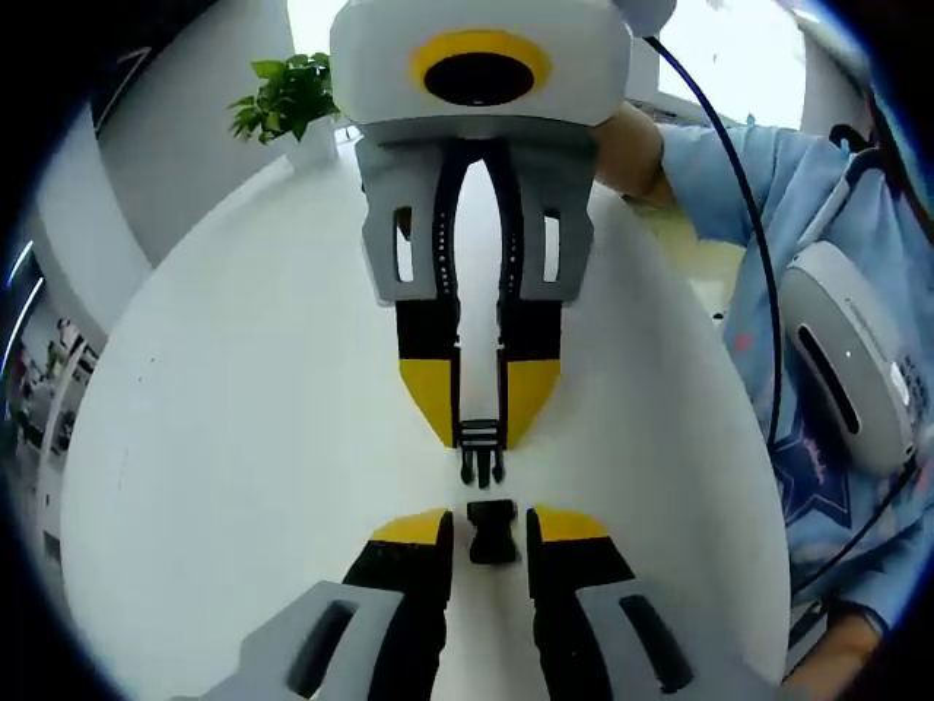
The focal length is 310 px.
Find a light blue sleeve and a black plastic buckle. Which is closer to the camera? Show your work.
Light blue sleeve: at (711, 186), depth ~ 17.2 cm
Black plastic buckle: at (477, 437), depth ~ 13.6 cm
Compare the depths: 13.6 < 17.2
Answer: black plastic buckle
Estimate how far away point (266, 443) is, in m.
0.152
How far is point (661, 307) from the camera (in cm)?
18.5
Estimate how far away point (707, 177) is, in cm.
17.0
